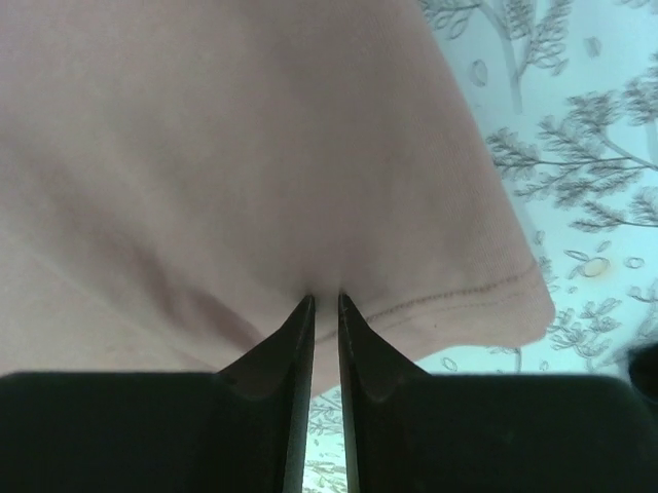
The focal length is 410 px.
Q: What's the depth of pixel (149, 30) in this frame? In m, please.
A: The depth is 0.090 meters.
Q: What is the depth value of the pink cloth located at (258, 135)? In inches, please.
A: That's 4.2 inches.
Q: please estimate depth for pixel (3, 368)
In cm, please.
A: Close to 17.1 centimeters.
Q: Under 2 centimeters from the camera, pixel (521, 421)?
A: nope
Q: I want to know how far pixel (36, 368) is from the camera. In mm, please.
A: Close to 171 millimeters.
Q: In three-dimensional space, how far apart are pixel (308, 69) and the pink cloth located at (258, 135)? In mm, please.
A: The distance is about 22 millimeters.
